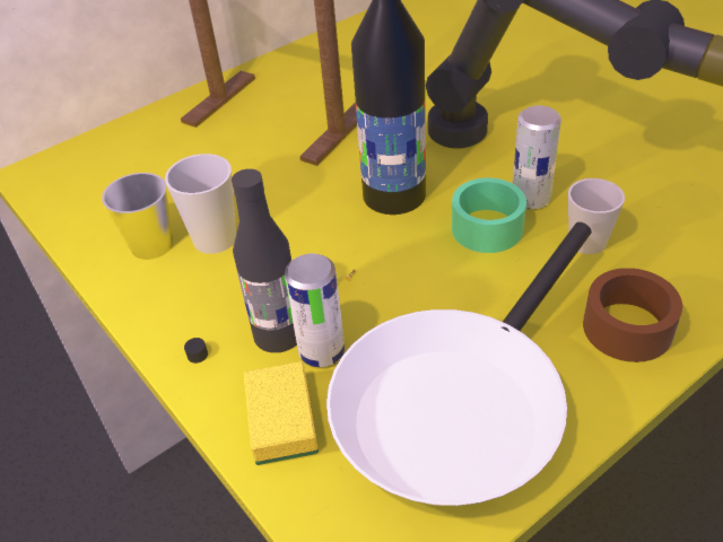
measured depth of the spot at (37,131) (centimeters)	121.7
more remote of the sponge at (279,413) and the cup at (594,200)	cup
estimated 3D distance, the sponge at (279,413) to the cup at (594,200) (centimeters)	48.2
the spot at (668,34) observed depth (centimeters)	91.8
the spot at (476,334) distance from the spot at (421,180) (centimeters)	26.7
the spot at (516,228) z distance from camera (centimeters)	100.0
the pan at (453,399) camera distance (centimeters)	84.9
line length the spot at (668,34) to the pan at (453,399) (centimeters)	48.9
